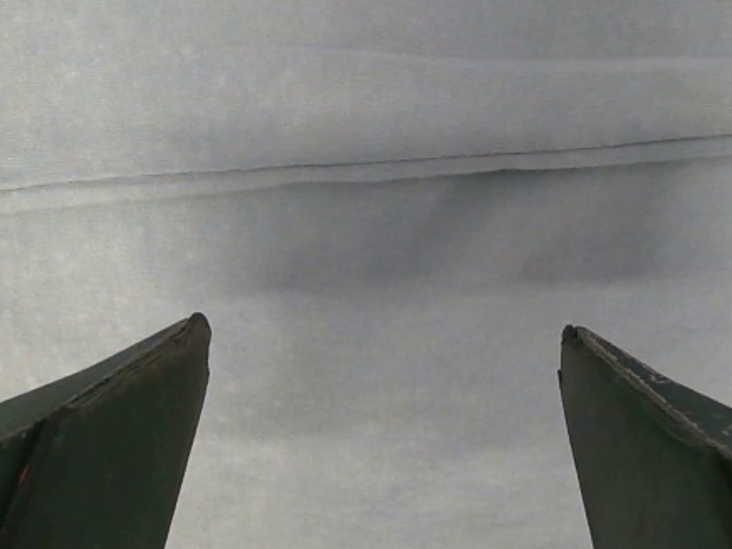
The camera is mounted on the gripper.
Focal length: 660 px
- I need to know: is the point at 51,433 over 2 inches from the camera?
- yes
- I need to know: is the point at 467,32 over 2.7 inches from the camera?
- yes
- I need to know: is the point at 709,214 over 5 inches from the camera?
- yes
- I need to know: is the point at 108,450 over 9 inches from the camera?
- no
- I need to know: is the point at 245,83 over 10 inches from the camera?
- no
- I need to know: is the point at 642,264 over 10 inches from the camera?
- no
